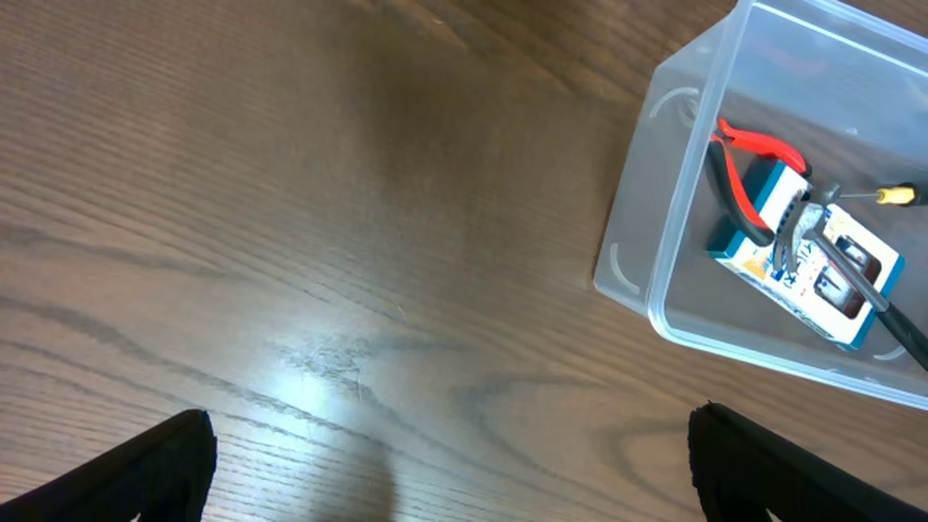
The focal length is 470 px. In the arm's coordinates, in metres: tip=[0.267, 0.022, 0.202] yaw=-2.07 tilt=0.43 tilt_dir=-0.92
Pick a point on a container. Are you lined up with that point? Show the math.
Container: pixel (801, 67)
Where the gripper would land: (405, 292)
Gap right in the image ≈ 0.238 m
Gap up in the image ≈ 0.144 m
Image right, in the arm's axes = (cos(yaw), sin(yaw)) = (cos(-2.07), sin(-2.07)) = (-0.479, -0.878)
Image up, in the arm's axes = (-sin(yaw), cos(yaw)) = (0.878, -0.479)
Move = gap right × image right + gap up × image up = 0.238 × (-0.479, -0.878) + 0.144 × (0.878, -0.479) = (0.012, -0.278) m
New position = tip + move = (0.267, 0.022) + (0.012, -0.278) = (0.279, -0.256) m
Length of the move = √(0.012² + (-0.278)²) = 0.278 m
Lined up (within 0.02 m)? 0.278 ≥ 0.02, so no
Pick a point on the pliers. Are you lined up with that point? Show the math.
Pliers: pixel (746, 139)
Where the gripper would land: (405, 292)
Gap right in the image ≈ 0.232 m
Gap up in the image ≈ 0.106 m
Image right, in the arm's axes = (cos(yaw), sin(yaw)) = (cos(-2.07), sin(-2.07)) = (-0.479, -0.878)
Image up, in the arm's axes = (-sin(yaw), cos(yaw)) = (0.878, -0.479)
Move = gap right × image right + gap up × image up = 0.232 × (-0.479, -0.878) + 0.106 × (0.878, -0.479) = (-0.018, -0.254) m
New position = tip + move = (0.267, 0.022) + (-0.018, -0.254) = (0.249, -0.232) m
Length of the move = √((-0.018)² + (-0.254)²) = 0.255 m
Lined up (within 0.02 m)? 0.255 ≥ 0.02, so no
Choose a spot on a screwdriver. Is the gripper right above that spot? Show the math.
Screwdriver: pixel (904, 195)
Where the gripper would land: (405, 292)
Gap right in the image ≈ 0.355 m
Gap up in the image ≈ 0.071 m
Image right, in the arm's axes = (cos(yaw), sin(yaw)) = (cos(-2.07), sin(-2.07)) = (-0.479, -0.878)
Image up, in the arm's axes = (-sin(yaw), cos(yaw)) = (0.878, -0.479)
Move = gap right × image right + gap up × image up = 0.355 × (-0.479, -0.878) + 0.071 × (0.878, -0.479) = (-0.108, -0.346) m
New position = tip + move = (0.267, 0.022) + (-0.108, -0.346) = (0.159, -0.324) m
Length of the move = √((-0.108)² + (-0.346)²) = 0.362 m
Lined up (within 0.02 m)? 0.362 ≥ 0.02, so no
